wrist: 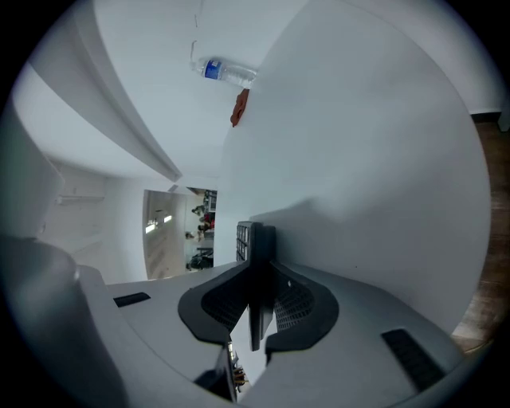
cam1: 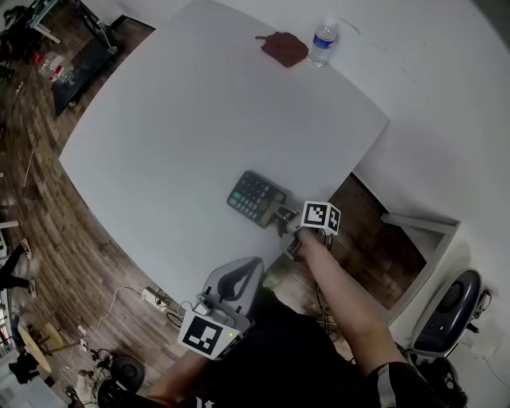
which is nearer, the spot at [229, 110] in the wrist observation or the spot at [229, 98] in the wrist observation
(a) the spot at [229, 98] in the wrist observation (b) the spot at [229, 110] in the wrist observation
a
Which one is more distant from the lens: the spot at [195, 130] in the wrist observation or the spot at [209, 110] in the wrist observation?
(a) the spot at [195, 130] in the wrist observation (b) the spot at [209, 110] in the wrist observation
a
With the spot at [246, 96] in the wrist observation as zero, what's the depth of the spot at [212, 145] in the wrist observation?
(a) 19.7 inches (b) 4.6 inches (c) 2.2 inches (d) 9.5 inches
a
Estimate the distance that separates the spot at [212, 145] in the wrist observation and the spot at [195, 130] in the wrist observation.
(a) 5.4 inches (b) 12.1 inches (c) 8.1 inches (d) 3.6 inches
c
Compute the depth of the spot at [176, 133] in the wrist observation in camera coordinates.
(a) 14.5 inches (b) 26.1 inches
b
